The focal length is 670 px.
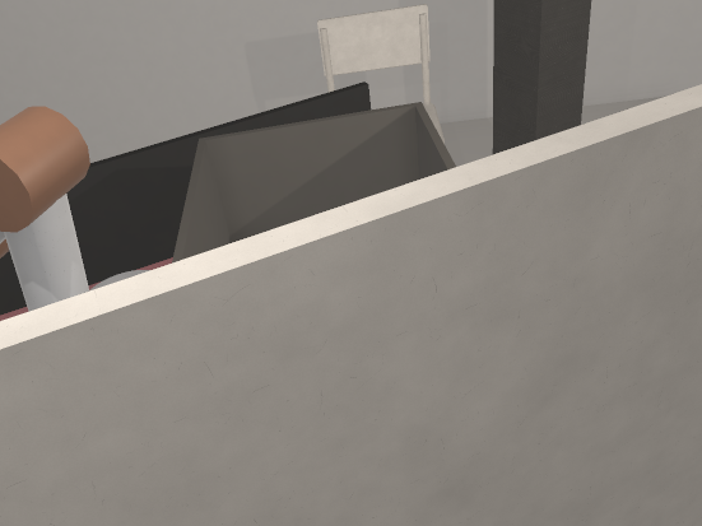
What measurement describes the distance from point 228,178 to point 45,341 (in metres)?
0.985

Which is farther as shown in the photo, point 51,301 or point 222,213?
point 222,213

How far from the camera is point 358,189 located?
1.254m

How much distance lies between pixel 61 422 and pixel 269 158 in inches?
37.90

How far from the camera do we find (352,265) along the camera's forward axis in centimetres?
29.9

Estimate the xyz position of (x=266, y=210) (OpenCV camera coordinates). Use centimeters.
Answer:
(-16.1, -10.0, 125.8)

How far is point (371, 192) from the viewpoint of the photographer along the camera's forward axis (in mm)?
1261

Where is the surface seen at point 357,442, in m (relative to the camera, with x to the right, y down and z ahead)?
(0.003, 0.096, 0.359)

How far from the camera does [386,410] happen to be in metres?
0.357

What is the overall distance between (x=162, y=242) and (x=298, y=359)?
115.3 cm

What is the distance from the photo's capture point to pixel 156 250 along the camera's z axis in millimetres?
1400

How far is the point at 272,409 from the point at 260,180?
937 millimetres

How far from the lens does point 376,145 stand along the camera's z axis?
120.9cm

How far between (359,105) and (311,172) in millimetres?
298

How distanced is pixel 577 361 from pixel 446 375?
9.3cm

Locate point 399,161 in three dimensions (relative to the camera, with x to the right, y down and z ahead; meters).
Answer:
(0.087, -0.187, 1.231)

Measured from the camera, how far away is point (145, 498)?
314 millimetres

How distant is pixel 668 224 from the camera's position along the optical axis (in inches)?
14.93

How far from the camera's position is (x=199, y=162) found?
1091 mm
